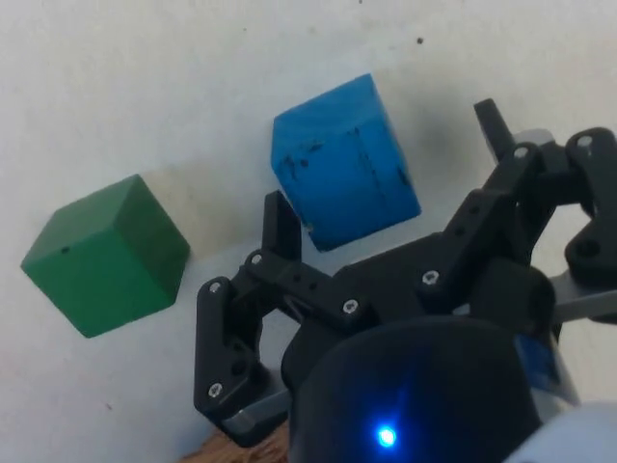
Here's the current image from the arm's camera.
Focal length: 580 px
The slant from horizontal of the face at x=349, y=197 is 1°.
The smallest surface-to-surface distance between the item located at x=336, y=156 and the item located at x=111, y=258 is 2.8 in.
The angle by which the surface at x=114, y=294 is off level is 1°.
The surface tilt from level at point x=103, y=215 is 89°.
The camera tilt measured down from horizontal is 58°.
